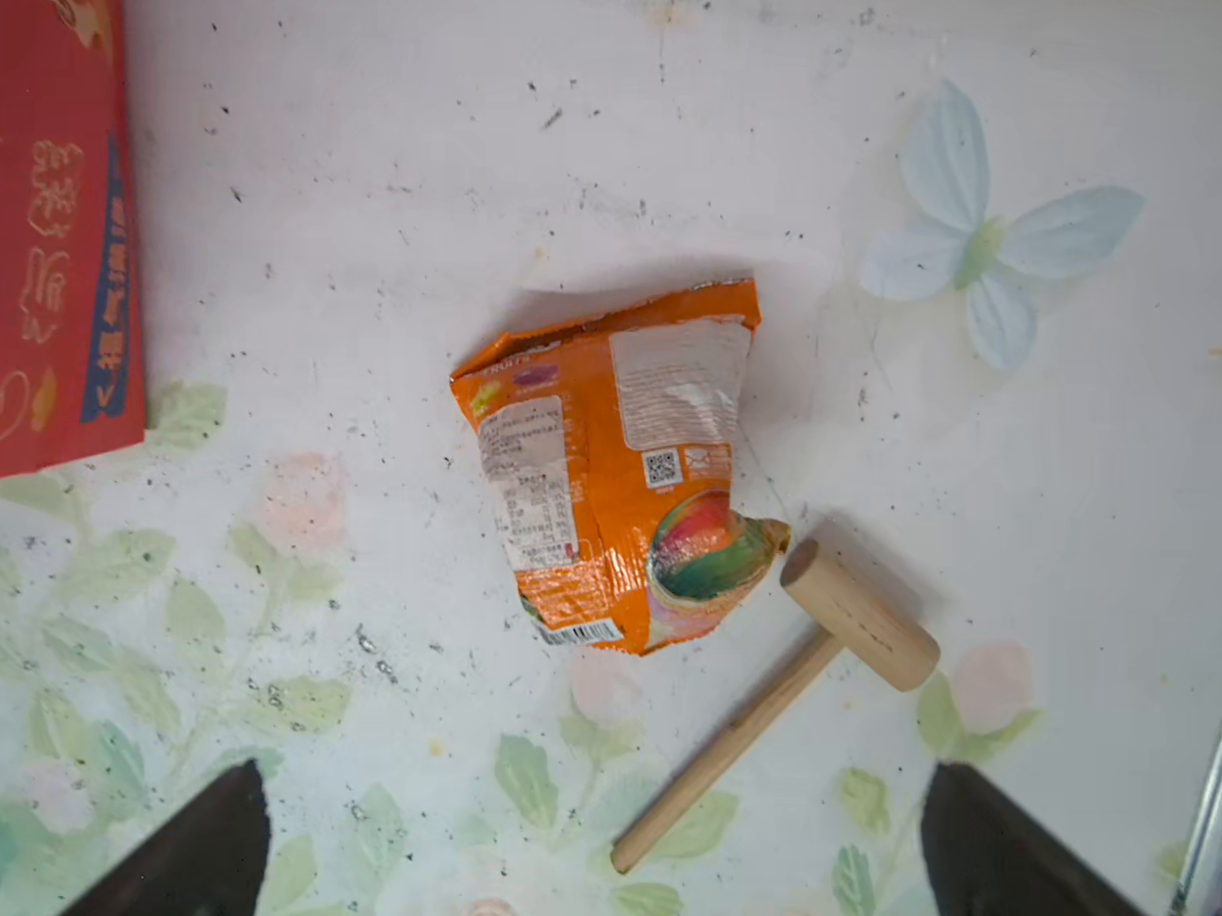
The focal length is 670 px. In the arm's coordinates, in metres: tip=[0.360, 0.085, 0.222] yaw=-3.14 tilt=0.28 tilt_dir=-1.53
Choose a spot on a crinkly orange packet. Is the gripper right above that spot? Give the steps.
Crinkly orange packet: at (597, 405)
Going straight down, the gripper lands at: (592, 501)
Error right in the picture ≈ 0.002 m
Error up in the picture ≈ 0.026 m
Picture right, in the arm's axes = (cos(yaw), sin(yaw)) = (cos(-3.14), sin(-3.14)) = (-1.000, -0.002)
Picture up, in the arm's axes = (-sin(yaw), cos(yaw)) = (0.002, -1.000)
Move = error right * picture right + error up * picture up = 0.002 * (-1.000, -0.002) + 0.026 * (0.002, -1.000) = (-0.002, -0.026) m
Goal = tip + move = (0.360, 0.085) + (-0.002, -0.026) = (0.358, 0.059) m
Length of the move = sqrt((-0.002)^2 + (-0.026)^2) = 0.026 m
Lined up (within 0.02 m)? 0.026 >= 0.02, so no
